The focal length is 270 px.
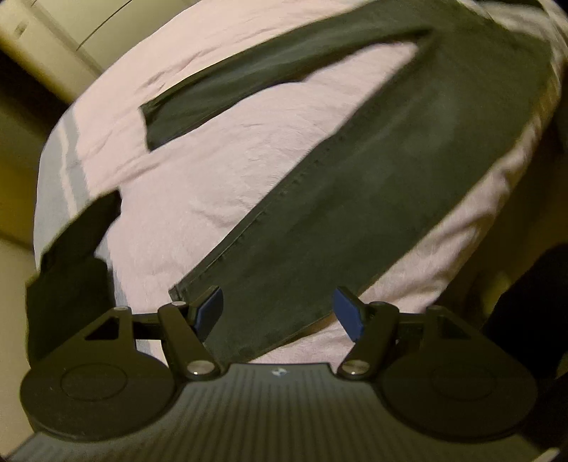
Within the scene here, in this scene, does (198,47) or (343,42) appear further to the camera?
(198,47)

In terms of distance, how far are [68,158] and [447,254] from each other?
3.394 ft

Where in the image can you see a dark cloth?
(71, 256)

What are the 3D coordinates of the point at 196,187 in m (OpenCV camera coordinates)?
(-0.143, -0.084, 0.412)

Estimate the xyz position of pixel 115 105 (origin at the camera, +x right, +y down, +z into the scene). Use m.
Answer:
(-0.536, -0.423, 0.632)

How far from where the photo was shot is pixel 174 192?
16.93 inches

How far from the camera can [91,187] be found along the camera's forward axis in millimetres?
532

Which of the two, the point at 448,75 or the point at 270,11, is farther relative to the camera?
the point at 270,11

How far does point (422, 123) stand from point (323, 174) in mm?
158

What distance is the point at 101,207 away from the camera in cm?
47.2

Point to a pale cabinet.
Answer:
[53,38]

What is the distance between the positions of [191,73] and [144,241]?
1.482 ft

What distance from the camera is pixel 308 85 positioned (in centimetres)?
41.2

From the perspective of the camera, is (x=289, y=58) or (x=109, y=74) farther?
(x=109, y=74)

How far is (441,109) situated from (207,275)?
404 mm

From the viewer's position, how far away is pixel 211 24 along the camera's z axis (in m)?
0.642

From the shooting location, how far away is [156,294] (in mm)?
359

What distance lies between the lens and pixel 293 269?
30.3cm

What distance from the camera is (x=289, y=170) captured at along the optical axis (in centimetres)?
35.0
